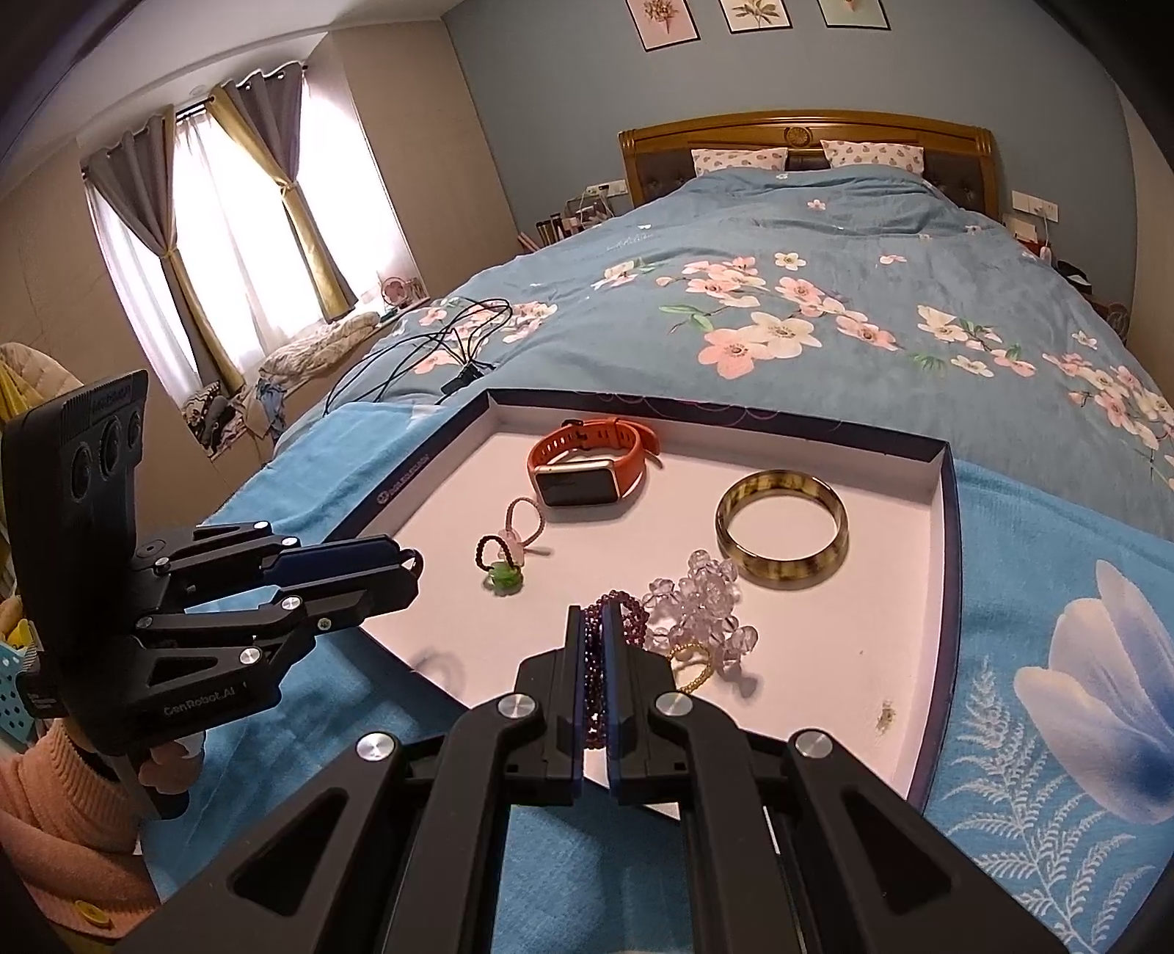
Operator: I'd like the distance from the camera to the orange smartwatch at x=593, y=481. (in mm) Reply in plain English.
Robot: In this image, the depth of the orange smartwatch at x=593, y=481 is roughly 229 mm.
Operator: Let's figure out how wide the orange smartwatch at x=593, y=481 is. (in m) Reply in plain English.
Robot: The orange smartwatch at x=593, y=481 is approximately 0.067 m in width.
